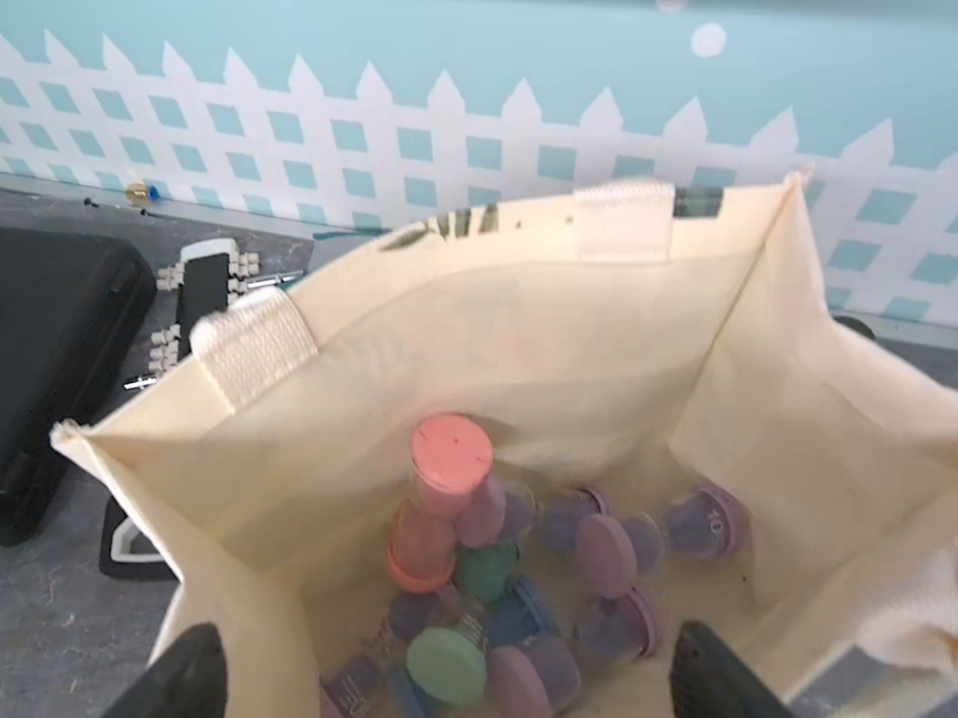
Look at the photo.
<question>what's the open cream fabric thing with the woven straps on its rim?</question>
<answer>It's an open cloth tote bag.</answer>
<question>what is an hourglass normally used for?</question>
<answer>It's used to time a fixed interval by letting sand run from one end to the other.</answer>
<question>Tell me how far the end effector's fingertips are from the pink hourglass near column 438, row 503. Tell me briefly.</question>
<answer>About 0.234 metres.</answer>
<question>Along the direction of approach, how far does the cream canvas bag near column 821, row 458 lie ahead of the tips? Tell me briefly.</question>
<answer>0.140 metres or so.</answer>
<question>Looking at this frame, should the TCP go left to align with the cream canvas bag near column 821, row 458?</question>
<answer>No</answer>
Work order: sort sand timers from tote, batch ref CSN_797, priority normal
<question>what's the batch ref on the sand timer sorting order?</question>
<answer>CSN_797</answer>
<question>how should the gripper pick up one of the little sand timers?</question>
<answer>Grip it gently around an end cap and lift slowly, since the clear body could crack.</answer>
